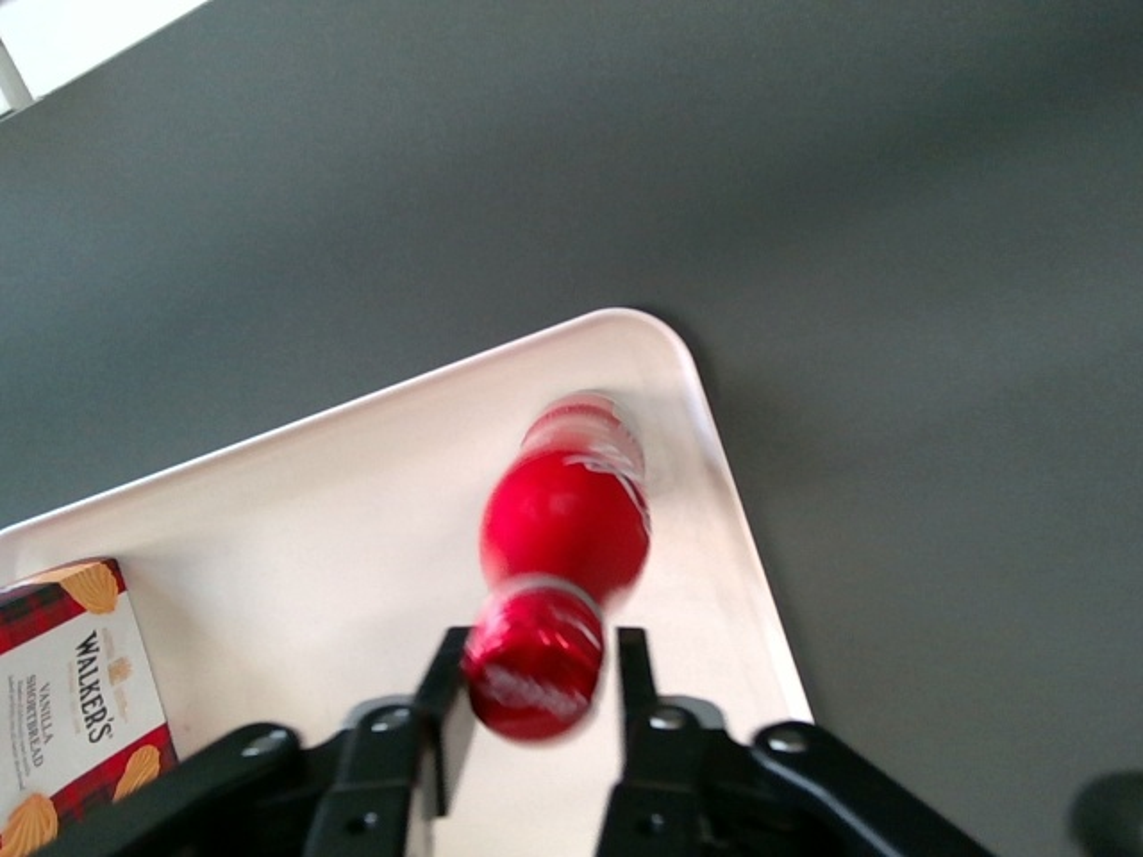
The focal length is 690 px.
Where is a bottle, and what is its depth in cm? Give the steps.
Location: (565, 525)
Edge pixels: (480, 538), (626, 592)
Apparent size = sqrt((626 - 480)**2 + (592 - 538)**2) = 156 px
Real size ~ 3.9 cm
Depth = focal length * real size / apparent size = 690 * 3.9 / 156 = 17.2 cm
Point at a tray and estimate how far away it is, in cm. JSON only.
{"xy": [299, 561], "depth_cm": 33.2}
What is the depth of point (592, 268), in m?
0.300
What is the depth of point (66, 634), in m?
0.305
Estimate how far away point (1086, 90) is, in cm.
26.9
